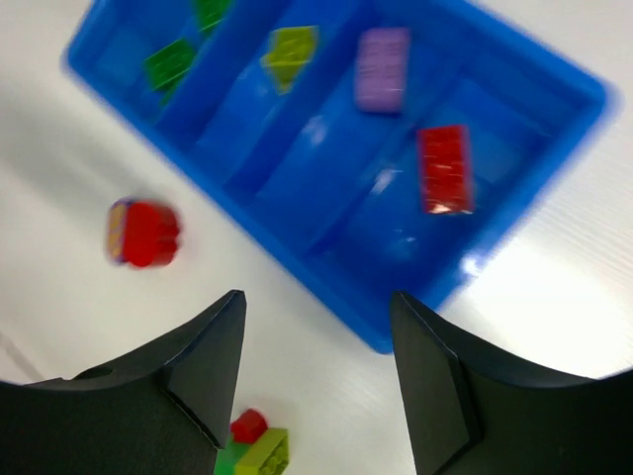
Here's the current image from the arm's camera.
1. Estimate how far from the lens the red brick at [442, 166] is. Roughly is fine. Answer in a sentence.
The z-distance from the camera to the red brick at [442, 166] is 0.29 m.
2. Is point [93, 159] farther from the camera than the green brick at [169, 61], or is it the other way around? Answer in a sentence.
Ranking point [93, 159] and the green brick at [169, 61] by depth, the farther comes out as point [93, 159].
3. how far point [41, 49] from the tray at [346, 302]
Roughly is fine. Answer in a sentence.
As the crow flies, point [41, 49] to the tray at [346, 302] is 0.45 m.
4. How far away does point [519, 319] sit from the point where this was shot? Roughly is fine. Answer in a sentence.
The estimated depth of point [519, 319] from the camera is 0.30 m.
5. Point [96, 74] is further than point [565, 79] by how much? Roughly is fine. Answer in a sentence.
The front-to-back separation from point [565, 79] back to point [96, 74] is 0.11 m.
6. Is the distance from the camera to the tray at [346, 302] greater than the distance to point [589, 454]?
Yes
